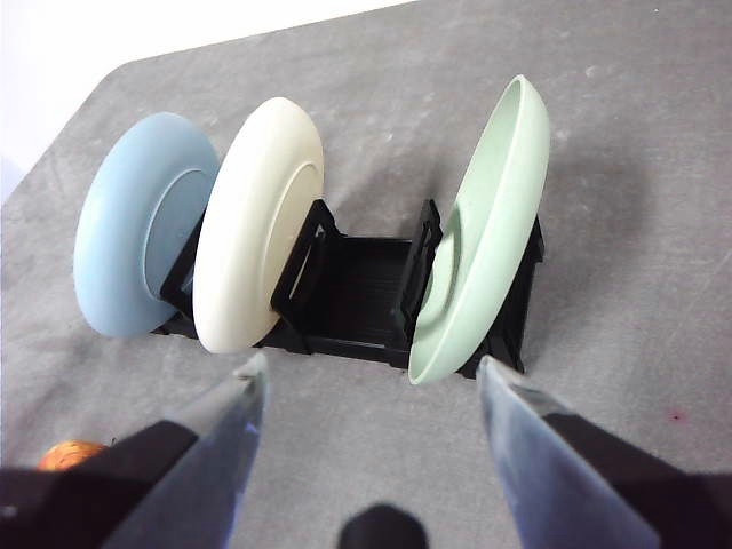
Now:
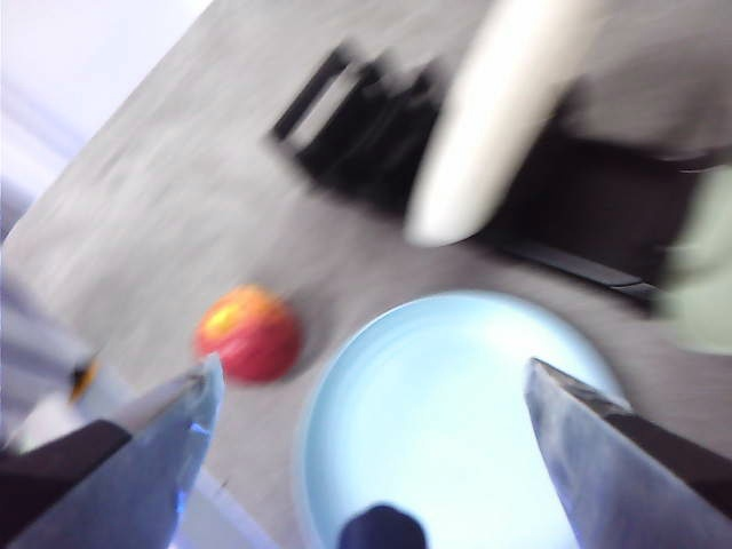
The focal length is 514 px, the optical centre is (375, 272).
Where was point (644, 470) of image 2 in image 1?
on the gripper
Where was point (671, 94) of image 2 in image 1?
[402, 199]
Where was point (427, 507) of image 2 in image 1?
out of view
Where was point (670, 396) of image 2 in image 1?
[432, 431]
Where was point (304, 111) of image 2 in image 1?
hidden
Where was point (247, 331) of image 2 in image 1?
hidden
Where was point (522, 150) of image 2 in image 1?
[269, 267]
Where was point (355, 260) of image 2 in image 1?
[177, 387]
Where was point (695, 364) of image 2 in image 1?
[445, 400]
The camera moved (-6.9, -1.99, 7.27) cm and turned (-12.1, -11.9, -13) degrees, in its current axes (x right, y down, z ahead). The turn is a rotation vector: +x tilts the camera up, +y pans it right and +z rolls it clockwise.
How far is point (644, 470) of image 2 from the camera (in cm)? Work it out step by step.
In image 1: it moves with the camera, so can't triangulate
Depth by eye ≈ 8.4 cm
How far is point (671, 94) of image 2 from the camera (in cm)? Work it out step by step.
In image 1: (402, 199)
Lens distortion: small
With the camera's turn undone = (402, 199) rotated by (12.1, 11.9, 13) degrees = (546, 100)
Disparity in x = 546 - 671 = -125 px
Pixels from centre = 546 - 375 = 171 px
Depth = (focal length · move right - pixels from centre · move ahead) / disparity = (514 · (-6.9) - 171 · 7.27) / (-125) = (-3546.6 - 1243.17) / (-125) = -4789.77 / (-125) = 38.3 cm
